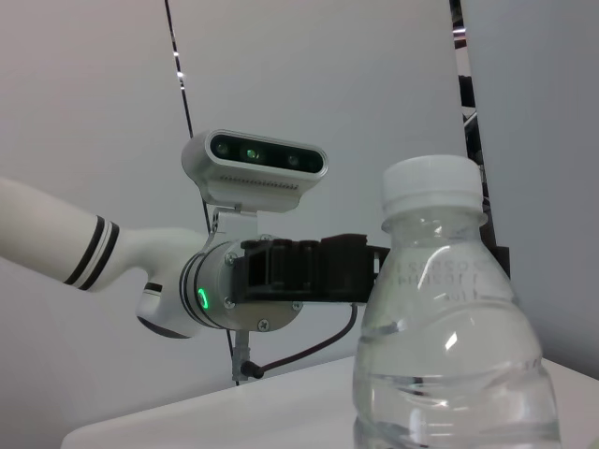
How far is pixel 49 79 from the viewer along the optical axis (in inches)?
28.24

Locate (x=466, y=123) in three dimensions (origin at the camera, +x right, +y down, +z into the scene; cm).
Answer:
(24.6, -15.8, 87.3)

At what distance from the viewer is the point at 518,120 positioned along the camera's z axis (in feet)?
2.458

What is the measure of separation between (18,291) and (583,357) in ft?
2.339

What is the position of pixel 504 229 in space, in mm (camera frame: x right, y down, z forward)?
(292, 6, 842)

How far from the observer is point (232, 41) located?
2.521ft

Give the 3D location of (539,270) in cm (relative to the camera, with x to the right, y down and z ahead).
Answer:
(31.7, 6.1, 77.5)

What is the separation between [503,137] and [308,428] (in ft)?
1.541

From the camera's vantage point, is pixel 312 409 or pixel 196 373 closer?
pixel 312 409

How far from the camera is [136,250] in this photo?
0.437 m

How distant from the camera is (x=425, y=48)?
83.7cm

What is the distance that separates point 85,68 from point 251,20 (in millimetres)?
225

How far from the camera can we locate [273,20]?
779 millimetres

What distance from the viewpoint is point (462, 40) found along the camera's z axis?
0.840 meters

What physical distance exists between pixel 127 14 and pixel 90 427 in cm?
53.5

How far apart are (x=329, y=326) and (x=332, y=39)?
41.4 cm

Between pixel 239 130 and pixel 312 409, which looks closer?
pixel 312 409

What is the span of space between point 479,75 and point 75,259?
0.618 m

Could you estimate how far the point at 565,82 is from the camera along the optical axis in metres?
0.646

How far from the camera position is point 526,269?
2.645ft

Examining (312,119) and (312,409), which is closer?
(312,409)
